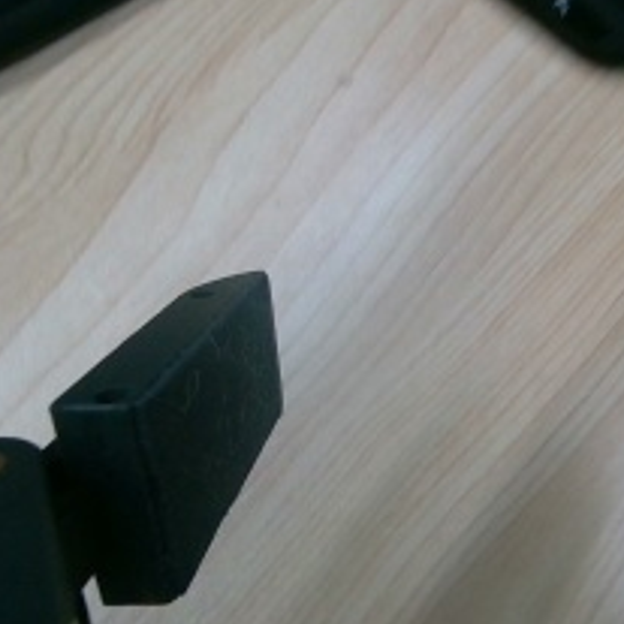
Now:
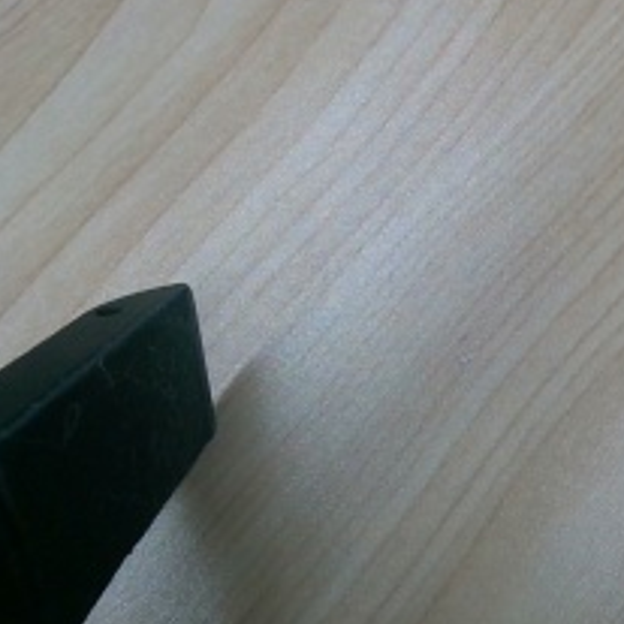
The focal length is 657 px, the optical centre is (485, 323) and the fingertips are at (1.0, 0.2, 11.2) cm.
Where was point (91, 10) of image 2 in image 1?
[96, 202]
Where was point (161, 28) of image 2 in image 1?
[155, 224]
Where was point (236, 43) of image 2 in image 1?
[218, 242]
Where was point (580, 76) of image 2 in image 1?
[491, 292]
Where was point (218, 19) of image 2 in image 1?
[204, 218]
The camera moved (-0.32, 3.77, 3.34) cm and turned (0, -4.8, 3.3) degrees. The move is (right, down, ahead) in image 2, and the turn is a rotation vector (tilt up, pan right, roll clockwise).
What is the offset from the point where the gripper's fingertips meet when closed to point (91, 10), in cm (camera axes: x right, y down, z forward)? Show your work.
Same point in image 1: (96, 202)
Lens distortion: small
With the camera's turn undone = (96, 202) rotated by (0, 4.8, -3.3) degrees = (161, 227)
Shift in y = 227 - 10 = 217 px
Pixels from centre = 227 - 323 = -96 px
Depth = (focal length * move down - pixels from centre * move ahead) / shift = (657 * 3.77 - (-96) * 3.34) / 217 = (2476.89 - (-320.64)) / 217 = 2797.53 / 217 = 12.9 cm
Right of the camera = (x - centre x) * depth / focal length = (91 - 485) * 12.9 / 657 = -7.7 cm
Down from the camera = (y - centre y) * depth / focal length = (10 - 323) * 12.9 / 657 = -6.1 cm
From the fingertips = (right, down, depth) - fingertips = (-7.7, -6.1, 12.9) - (1.0, 0.2, 11.2) = (-8.7, -6.3, 1.7) cm
Between the fingers? no
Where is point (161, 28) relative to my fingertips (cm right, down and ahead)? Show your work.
Same point in image 1: (155, 224)
Lens distortion: small
With the camera's turn undone = (155, 224) rotated by (0, 4.8, -3.3) degrees = (216, 245)
Shift in y = 245 - 28 = 217 px
Pixels from centre = 245 - 323 = -78 px
Depth = (focal length * move down - pixels from centre * move ahead) / shift = (657 * 3.77 - (-78) * 3.34) / 217 = (2476.89 - (-260.52)) / 217 = 2737.41 / 217 = 12.6 cm
Right of the camera = (x - centre x) * depth / focal length = (161 - 485) * 12.6 / 657 = -6.2 cm
Down from the camera = (y - centre y) * depth / focal length = (28 - 323) * 12.6 / 657 = -5.7 cm
From the fingertips = (right, down, depth) - fingertips = (-6.2, -5.7, 12.6) - (1.0, 0.2, 11.2) = (-7.2, -5.9, 1.4) cm
Between the fingers? no
